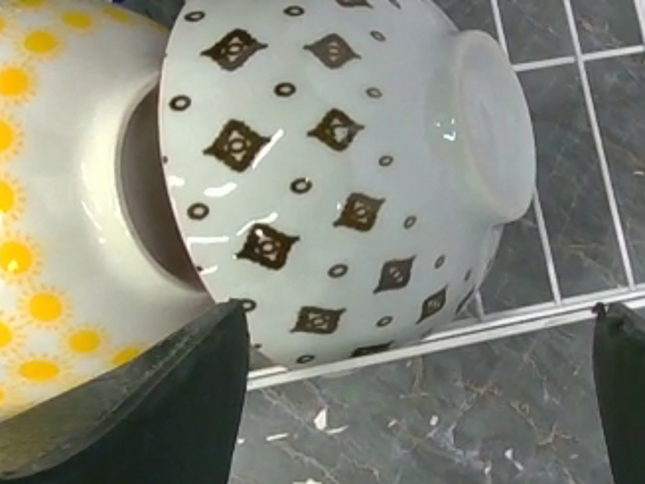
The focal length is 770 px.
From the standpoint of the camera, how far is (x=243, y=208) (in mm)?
169

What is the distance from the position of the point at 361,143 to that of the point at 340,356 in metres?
0.05

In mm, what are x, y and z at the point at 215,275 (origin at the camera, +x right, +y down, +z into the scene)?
(-22, 7, 170)

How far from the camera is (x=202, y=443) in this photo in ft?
0.40

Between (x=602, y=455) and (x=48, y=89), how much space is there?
0.23 m

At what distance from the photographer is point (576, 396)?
28.9cm

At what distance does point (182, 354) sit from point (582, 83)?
241mm

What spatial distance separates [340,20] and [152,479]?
11.1cm

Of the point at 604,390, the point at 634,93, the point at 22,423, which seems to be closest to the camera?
the point at 22,423

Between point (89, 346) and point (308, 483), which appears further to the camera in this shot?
point (308, 483)

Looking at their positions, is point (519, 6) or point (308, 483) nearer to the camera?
point (308, 483)

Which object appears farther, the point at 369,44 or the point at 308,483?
the point at 308,483

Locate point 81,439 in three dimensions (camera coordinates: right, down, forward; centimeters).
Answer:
(-2.6, 2.1, 8.7)

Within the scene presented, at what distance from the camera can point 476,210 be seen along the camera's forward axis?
17.5cm

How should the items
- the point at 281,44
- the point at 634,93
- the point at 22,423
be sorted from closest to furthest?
the point at 22,423, the point at 281,44, the point at 634,93

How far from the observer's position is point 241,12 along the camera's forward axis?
178 millimetres

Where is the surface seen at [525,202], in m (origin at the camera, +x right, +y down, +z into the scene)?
(0.052, -0.010, 0.191)

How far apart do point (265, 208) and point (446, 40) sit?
0.06 metres

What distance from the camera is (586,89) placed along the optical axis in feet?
1.00

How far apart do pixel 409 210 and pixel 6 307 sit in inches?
3.37

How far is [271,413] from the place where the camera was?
0.29 metres

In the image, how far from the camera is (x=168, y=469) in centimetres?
10.7

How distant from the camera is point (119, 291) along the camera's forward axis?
0.17m
